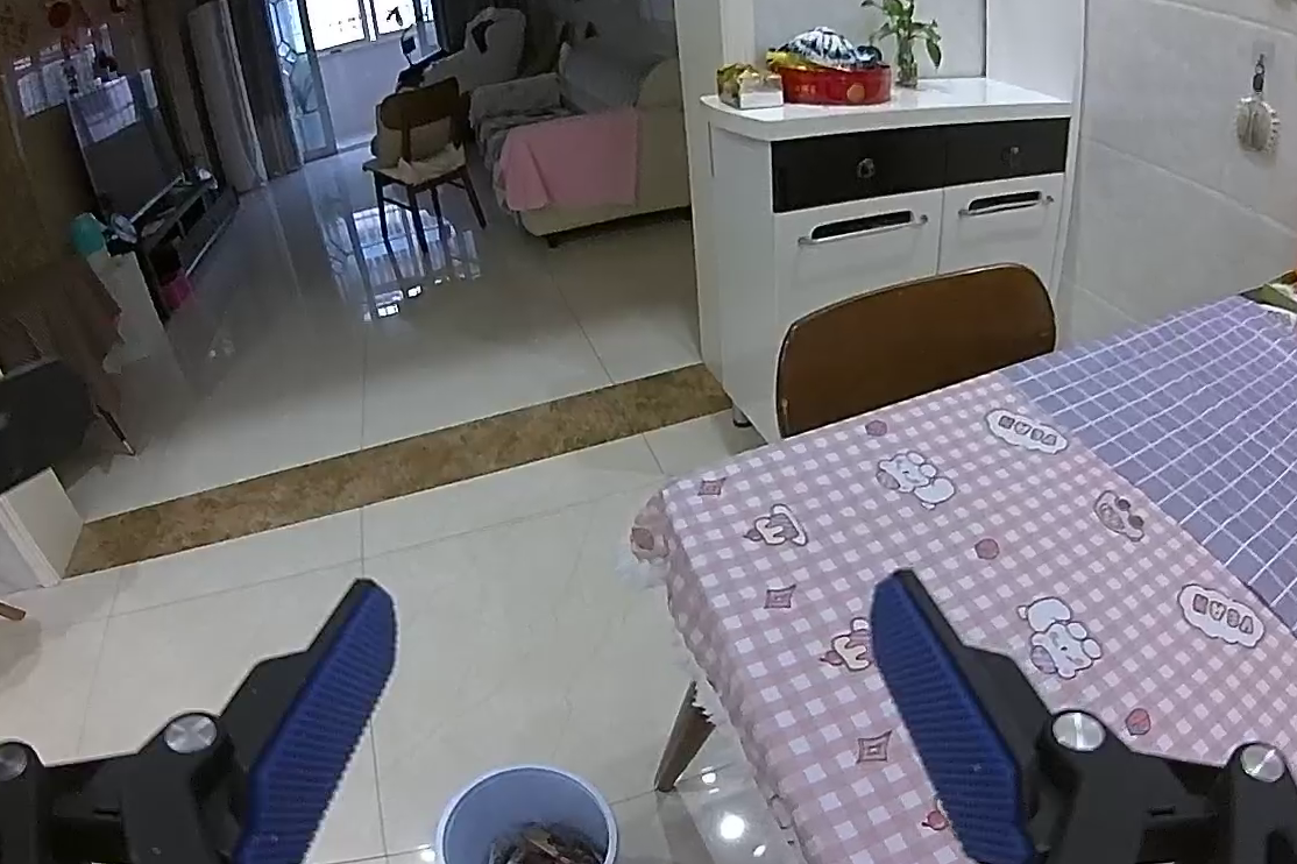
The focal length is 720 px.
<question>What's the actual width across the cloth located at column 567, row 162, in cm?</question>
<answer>39.5 cm</answer>
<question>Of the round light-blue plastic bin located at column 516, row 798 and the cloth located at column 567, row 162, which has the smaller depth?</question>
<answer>the round light-blue plastic bin</answer>
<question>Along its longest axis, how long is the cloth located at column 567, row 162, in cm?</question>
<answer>63.0 cm</answer>
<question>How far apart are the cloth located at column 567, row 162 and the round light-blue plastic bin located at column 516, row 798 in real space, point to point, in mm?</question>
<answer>2584 mm</answer>
